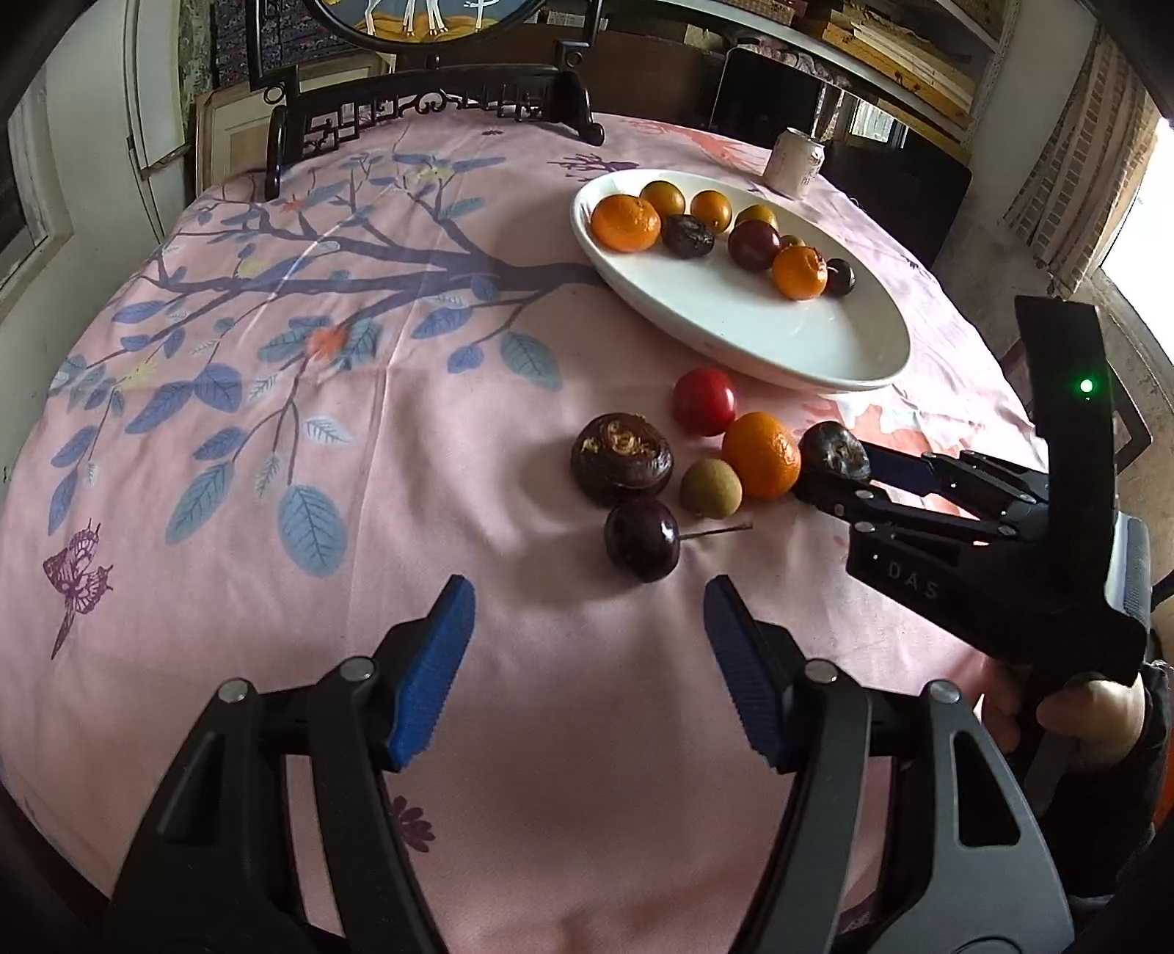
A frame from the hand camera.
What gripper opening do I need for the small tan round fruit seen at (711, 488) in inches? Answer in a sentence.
The small tan round fruit seen at (711, 488) is roughly 1.0 in across.

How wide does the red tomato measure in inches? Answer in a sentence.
To fit around the red tomato, the fingers should spread 1.1 in.

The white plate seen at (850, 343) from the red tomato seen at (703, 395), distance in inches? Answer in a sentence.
The distance of the white plate seen at (850, 343) from the red tomato seen at (703, 395) is about 6.6 in.

